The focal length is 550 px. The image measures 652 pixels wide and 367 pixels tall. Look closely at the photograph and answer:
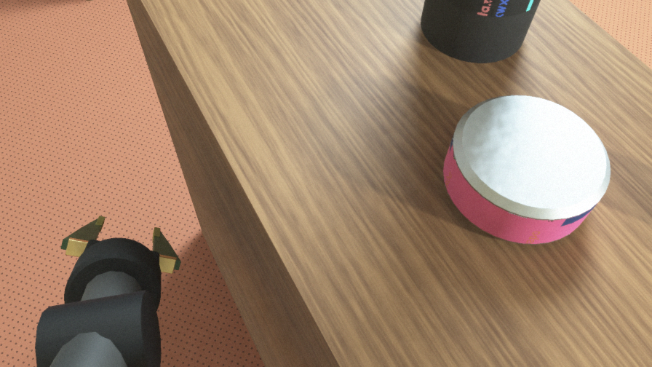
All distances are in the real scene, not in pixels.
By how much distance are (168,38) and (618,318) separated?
331 millimetres

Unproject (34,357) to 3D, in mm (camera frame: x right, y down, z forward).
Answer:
(-408, 243, 769)

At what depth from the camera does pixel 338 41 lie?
0.392m

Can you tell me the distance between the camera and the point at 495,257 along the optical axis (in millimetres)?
299

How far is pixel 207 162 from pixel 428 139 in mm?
178

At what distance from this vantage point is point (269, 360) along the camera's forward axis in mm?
654

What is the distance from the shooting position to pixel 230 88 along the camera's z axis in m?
0.364

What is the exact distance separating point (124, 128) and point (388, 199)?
0.802 m

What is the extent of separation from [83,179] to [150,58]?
49.3 cm

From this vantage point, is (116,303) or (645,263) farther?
(116,303)

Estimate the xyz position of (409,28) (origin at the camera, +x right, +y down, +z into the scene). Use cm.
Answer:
(6.1, -11.4, 40.3)

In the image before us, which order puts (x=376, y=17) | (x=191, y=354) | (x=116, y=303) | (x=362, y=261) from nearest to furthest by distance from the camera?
(x=362, y=261)
(x=116, y=303)
(x=376, y=17)
(x=191, y=354)

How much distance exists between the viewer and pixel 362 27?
0.402 metres

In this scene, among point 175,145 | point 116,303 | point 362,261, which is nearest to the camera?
point 362,261

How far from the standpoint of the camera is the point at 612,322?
28.0cm

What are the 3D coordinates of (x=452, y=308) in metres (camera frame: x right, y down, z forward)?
(0.065, 0.064, 0.282)

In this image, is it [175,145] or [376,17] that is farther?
[175,145]

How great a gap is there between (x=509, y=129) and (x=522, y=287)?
0.281ft

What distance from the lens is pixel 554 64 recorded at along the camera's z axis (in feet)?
1.264

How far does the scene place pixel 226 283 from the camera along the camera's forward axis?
826 millimetres

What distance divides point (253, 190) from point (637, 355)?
0.217 meters

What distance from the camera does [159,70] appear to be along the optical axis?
1.602 feet
